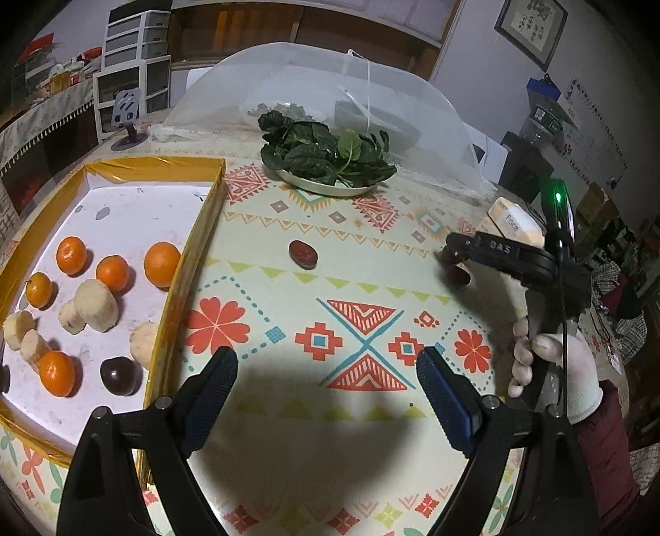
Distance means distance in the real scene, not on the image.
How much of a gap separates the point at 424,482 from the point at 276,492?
0.362 ft

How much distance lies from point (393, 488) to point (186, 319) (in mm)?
203

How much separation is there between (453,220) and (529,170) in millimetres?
1399

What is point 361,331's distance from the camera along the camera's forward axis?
211 mm

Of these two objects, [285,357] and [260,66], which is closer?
[285,357]

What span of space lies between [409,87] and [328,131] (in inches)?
11.23

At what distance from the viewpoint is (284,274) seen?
0.23 meters

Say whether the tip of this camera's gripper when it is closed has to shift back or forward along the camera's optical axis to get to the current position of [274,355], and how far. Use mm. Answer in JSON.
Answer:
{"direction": "forward", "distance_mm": 49}

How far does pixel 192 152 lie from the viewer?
0.33m

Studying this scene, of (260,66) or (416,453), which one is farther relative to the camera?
(260,66)

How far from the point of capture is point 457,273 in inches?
10.77

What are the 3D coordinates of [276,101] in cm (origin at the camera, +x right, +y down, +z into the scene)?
(-11.0, -38.6, 44.4)

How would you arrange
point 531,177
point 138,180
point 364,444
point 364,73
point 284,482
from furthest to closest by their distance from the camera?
1. point 531,177
2. point 364,73
3. point 138,180
4. point 364,444
5. point 284,482

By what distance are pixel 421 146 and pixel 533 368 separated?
1.440 ft

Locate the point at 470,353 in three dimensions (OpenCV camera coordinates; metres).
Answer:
(0.146, 0.076, 0.223)

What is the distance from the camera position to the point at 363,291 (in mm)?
239

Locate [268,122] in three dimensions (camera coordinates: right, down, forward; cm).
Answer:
(-8.5, -22.5, 30.5)

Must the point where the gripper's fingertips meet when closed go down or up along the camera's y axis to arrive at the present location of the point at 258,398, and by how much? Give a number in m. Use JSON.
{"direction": "down", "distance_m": 0.047}

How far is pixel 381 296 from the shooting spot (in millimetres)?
241

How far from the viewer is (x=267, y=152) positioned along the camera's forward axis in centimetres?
31.0

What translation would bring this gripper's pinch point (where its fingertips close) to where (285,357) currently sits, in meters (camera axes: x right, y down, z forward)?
(-0.031, 0.023, 0.050)

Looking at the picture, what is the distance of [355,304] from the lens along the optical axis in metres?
0.23

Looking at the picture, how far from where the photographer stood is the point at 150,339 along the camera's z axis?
0.441 ft

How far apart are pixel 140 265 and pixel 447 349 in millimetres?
302

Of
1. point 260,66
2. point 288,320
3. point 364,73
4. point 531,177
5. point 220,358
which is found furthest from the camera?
point 531,177

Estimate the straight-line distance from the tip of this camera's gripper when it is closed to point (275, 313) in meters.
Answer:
0.08

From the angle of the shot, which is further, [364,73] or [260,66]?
[364,73]
